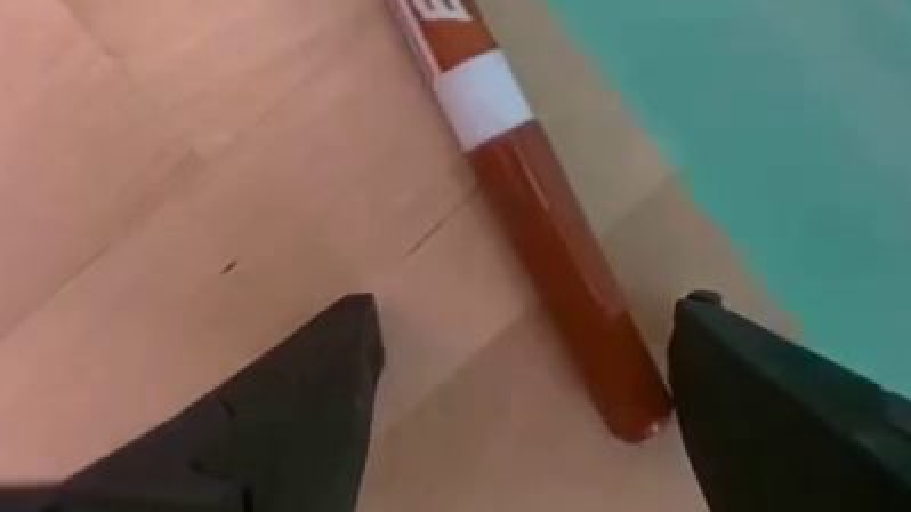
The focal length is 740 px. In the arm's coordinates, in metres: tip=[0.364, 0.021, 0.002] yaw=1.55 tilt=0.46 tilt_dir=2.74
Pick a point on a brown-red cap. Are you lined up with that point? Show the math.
Brown-red cap: pixel (496, 149)
Where the gripper would land: (507, 331)
Error right in the image ~ -0.004 m
Error up in the image ~ 0.025 m
Image right, in the arm's axes = (cos(yaw), sin(yaw)) = (cos(1.55), sin(1.55)) = (0.021, 1.000)
Image up, in the arm's axes = (-sin(yaw), cos(yaw)) = (-1.000, 0.021)
Move = error right * image right + error up * image up = -0.004 * (0.021, 1.000) + 0.025 * (-1.000, 0.021) = (-0.025, -0.003) m
Target = tip + move = (0.364, 0.021) + (-0.025, -0.003) = (0.339, 0.018) m
Length of the move = sqrt((-0.025)**2 + (-0.003)**2) = 0.025 m
Lined up (within 0.02 m)? 0.025 >= 0.02, so no
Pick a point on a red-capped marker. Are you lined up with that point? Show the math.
Red-capped marker: pixel (473, 97)
Where the gripper would land: (507, 331)
Error right in the image ~ -0.007 m
Error up in the image ~ 0.032 m
Image right, in the arm's axes = (cos(yaw), sin(yaw)) = (cos(1.55), sin(1.55)) = (0.021, 1.000)
Image up, in the arm's axes = (-sin(yaw), cos(yaw)) = (-1.000, 0.021)
Move = error right * image right + error up * image up = -0.007 * (0.021, 1.000) + 0.032 * (-1.000, 0.021) = (-0.032, -0.006) m
Target = tip + move = (0.364, 0.021) + (-0.032, -0.006) = (0.332, 0.015) m
Length of the move = sqrt((-0.032)**2 + (-0.006)**2) = 0.033 m
Lined up (within 0.02 m)? 0.033 >= 0.02, so no
